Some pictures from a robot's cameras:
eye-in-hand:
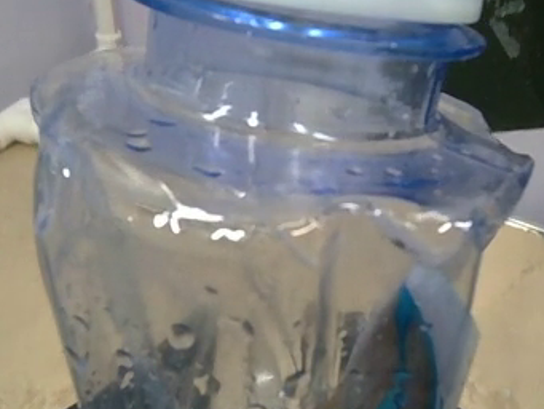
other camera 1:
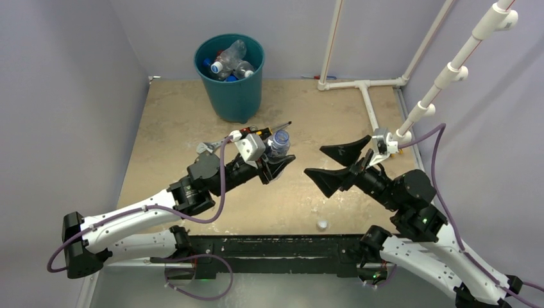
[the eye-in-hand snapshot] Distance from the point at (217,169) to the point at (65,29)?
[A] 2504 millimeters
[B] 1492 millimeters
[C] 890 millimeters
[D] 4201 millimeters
[C]
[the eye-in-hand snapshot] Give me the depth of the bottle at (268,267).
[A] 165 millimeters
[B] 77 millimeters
[B]
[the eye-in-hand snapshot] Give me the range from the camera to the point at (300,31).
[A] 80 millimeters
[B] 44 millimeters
[A]
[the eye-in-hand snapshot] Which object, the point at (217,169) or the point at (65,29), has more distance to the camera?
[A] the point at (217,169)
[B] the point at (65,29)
[B]
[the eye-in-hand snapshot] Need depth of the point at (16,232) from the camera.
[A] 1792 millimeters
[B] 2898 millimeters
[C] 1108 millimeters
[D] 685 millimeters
[D]
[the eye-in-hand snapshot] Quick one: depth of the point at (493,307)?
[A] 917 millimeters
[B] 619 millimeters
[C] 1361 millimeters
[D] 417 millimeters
[B]
